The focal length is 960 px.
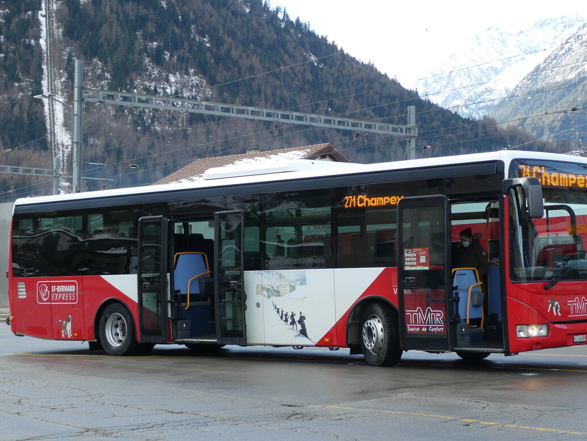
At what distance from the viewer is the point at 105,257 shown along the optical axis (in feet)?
57.9

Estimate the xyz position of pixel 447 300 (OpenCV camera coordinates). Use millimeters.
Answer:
(2073, 1080, 12917)

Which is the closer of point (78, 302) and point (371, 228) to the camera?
point (371, 228)

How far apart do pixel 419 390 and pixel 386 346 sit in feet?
8.62

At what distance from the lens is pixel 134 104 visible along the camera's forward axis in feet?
114

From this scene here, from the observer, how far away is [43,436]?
8.37 meters

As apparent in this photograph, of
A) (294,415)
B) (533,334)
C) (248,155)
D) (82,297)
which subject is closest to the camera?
(294,415)

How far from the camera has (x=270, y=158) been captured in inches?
2234

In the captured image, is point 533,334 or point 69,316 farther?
point 69,316

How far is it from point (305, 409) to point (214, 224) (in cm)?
681

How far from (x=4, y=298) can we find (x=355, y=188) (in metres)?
25.4

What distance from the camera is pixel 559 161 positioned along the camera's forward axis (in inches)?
522

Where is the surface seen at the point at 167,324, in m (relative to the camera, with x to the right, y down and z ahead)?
(-2.15, 1.79, 16.55)

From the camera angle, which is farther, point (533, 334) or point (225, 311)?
point (225, 311)

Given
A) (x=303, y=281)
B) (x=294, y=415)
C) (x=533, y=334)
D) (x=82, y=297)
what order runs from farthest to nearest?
1. (x=82, y=297)
2. (x=303, y=281)
3. (x=533, y=334)
4. (x=294, y=415)

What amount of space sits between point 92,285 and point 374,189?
6.41 m

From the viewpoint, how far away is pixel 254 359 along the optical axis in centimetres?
1665

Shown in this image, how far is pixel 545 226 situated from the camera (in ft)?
41.3

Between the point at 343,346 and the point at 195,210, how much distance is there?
3705mm

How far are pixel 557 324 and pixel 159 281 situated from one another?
23.3 ft

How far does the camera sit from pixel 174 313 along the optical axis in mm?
16504

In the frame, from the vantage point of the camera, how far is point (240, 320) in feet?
51.2

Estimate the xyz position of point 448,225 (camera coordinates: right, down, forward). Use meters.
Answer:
(2.10, 0.07, 13.04)
